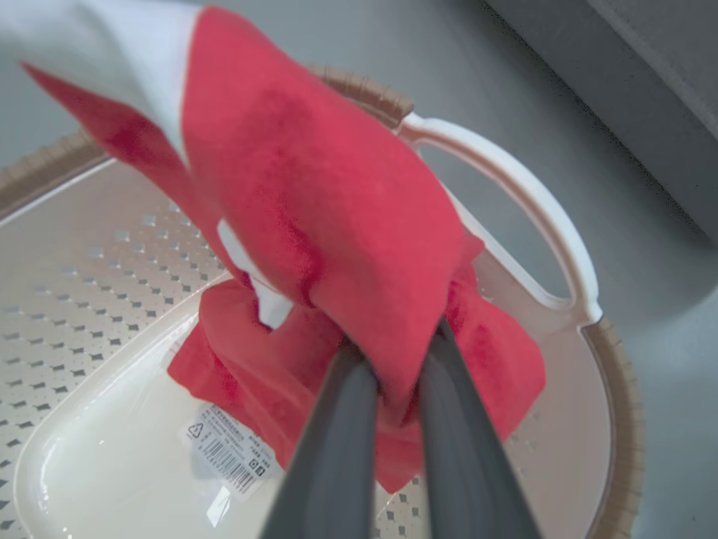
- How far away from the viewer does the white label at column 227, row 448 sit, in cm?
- 24.4 cm.
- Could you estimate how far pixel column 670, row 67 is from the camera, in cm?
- 21.5 cm.
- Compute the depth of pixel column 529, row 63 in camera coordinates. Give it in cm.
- 37.5 cm.
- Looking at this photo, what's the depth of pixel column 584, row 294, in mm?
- 123 mm.
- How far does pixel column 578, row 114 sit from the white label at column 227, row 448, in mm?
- 445 mm.
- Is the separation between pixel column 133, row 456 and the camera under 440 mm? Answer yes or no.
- Yes.
